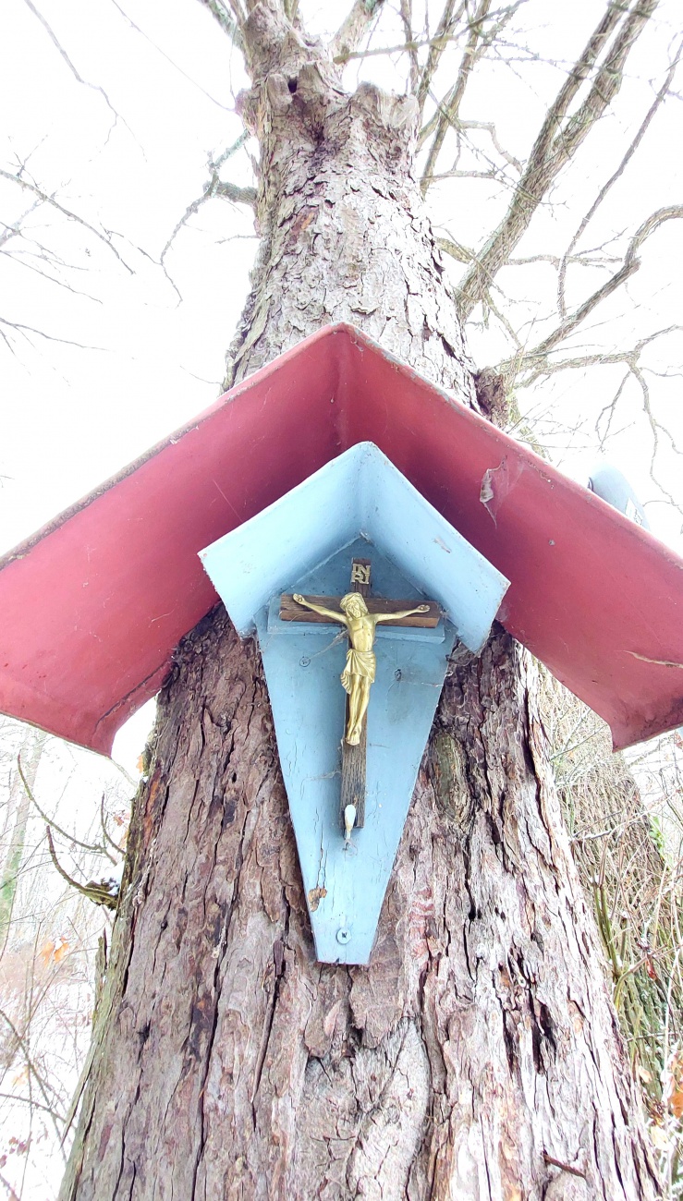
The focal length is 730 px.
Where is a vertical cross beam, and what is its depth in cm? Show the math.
Pixel: (356, 751)
Edge pixels: (356, 823), (360, 559)
Size in pixels = √((360 − 356)² + (823 − 559)²) = 264 px
Real size ≈ 22.7 cm
Distance from the camera = focal length × real size ÷ size in pixels = 730 × 22.7 ÷ 264 = 62.8 cm
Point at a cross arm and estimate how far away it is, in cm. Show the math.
Pixel: (371, 605)
Edge pixels: (280, 607), (440, 615)
Size in pixels = √((440 − 280)² + (615 − 607)²) = 160 px
Real size ≈ 15.4 cm
Distance from the camera = focal length × real size ÷ size in pixels = 730 × 15.4 ÷ 160 = 70.3 cm
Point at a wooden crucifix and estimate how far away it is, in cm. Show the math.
Pixel: (358, 667)
Edge pixels: (347, 837), (359, 559)
Size in pixels = √((359 − 347)² + (837 − 559)²) = 278 px
Real size ≈ 25.5 cm
Distance from the camera = focal length × real size ÷ size in pixels = 730 × 25.5 ÷ 278 = 67.0 cm
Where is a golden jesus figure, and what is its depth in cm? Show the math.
Pixel: (358, 651)
Edge pixels: (358, 592), (358, 744)
Size in pixels = 744 − 592 = 152 px
Real size ≈ 13.6 cm
Distance from the camera = focal length × real size ÷ size in pixels = 730 × 13.6 ÷ 152 = 65.3 cm
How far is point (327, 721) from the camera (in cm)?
66.8
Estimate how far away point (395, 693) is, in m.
0.69
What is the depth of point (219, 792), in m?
0.68
